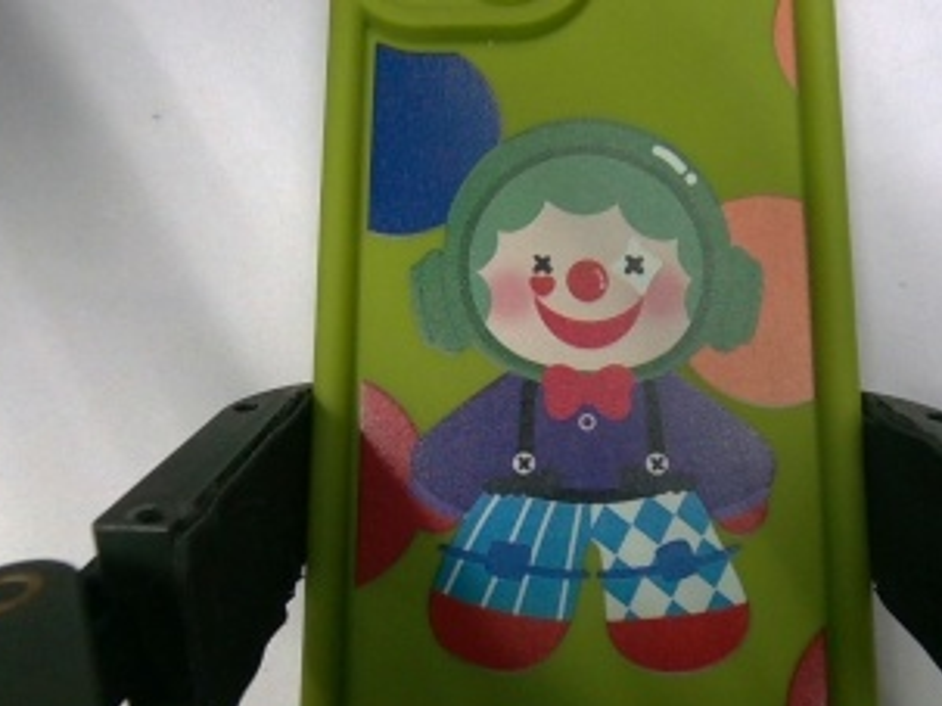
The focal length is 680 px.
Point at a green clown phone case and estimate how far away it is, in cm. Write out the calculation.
Position in the image: (589, 580)
Endpoints: (318, 373), (856, 373)
Span in pixels = 856 - 318 = 538 px
Actual span ≈ 6.7 cm
Depth = focal length * actual span / span in pixels = 680 * 6.7 / 538 = 8.5 cm
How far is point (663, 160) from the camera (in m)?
0.09
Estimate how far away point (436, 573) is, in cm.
8.2
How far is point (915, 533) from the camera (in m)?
0.07
